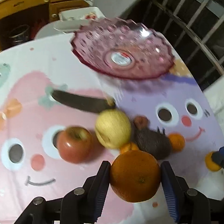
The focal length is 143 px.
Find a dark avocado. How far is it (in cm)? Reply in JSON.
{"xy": [153, 142], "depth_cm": 26.4}
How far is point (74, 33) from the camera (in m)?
0.284
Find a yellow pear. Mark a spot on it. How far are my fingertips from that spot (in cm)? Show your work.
Where the fingertips would meet: pixel (133, 166), depth ≈ 13.1 cm
Yellow pear: pixel (113, 128), depth ≈ 22.7 cm
Ahead = object depth - fingertip depth = 22.7 - 13.1 = 9.6 cm
Right of the fingertips ≈ -3.2 cm
Down from the fingertips ≈ -3.6 cm
Straight-line distance = sqrt(ahead^2 + right^2 + down^2) = sqrt(9.6^2 + (-3.2)^2 + (-3.6)^2) = 10.7 cm
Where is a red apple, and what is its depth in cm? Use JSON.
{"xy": [75, 143], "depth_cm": 21.5}
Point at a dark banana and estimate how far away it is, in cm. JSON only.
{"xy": [80, 102], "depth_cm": 27.0}
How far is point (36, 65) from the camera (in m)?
0.297
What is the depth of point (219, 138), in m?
0.389
